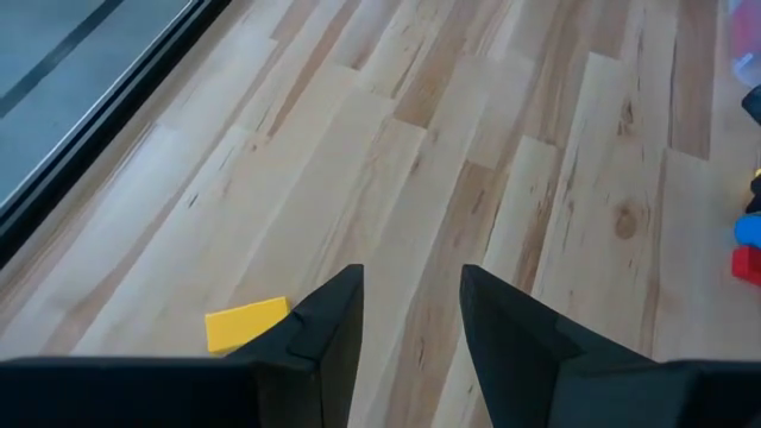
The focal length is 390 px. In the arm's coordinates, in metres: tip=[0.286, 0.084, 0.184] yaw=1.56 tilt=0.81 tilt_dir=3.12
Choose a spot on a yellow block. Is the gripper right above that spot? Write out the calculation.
Yellow block: pixel (244, 323)
Where the gripper would land: (394, 363)
Offset right in the picture ~ -0.112 m
Offset up in the picture ~ 0.025 m
Picture right, in the arm's axes = (cos(yaw), sin(yaw)) = (cos(1.56), sin(1.56)) = (0.011, 1.000)
Picture up, in the arm's axes = (-sin(yaw), cos(yaw)) = (-1.000, 0.011)
Move = offset right * picture right + offset up * picture up = -0.112 * (0.011, 1.000) + 0.025 * (-1.000, 0.011) = (-0.026, -0.112) m
Target = tip + move = (0.286, 0.084) + (-0.026, -0.112) = (0.260, -0.028) m
Length of the move = sqrt((-0.026)**2 + (-0.112)**2) = 0.115 m
Lined up (within 0.02 m)? 0.115 >= 0.02, so no
